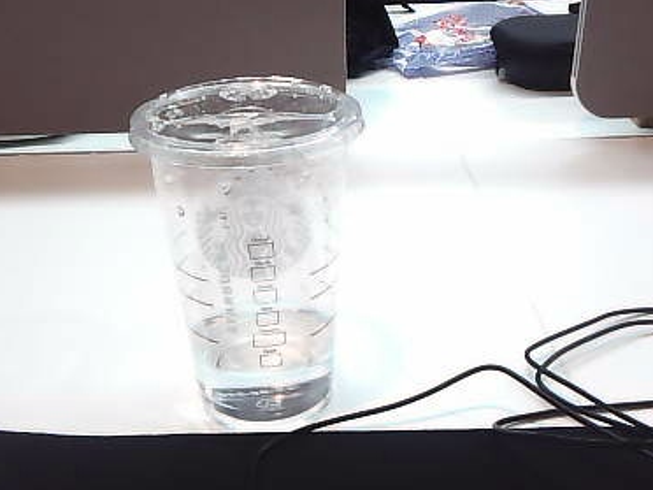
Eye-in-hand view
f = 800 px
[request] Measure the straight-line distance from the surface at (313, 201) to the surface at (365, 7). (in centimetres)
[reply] Close to 65.5cm.
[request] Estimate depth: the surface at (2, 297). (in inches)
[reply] Maybe 19.1in.
